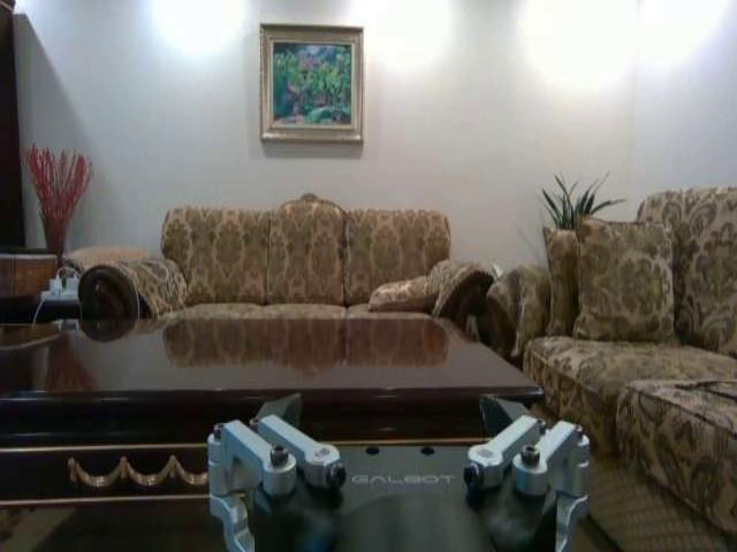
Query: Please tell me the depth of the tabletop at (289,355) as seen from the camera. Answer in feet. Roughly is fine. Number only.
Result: 4
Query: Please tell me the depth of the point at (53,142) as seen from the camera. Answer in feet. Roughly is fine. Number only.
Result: 9
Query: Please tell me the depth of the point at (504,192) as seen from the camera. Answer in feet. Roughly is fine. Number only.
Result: 10
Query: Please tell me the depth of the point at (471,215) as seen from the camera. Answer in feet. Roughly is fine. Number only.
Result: 10
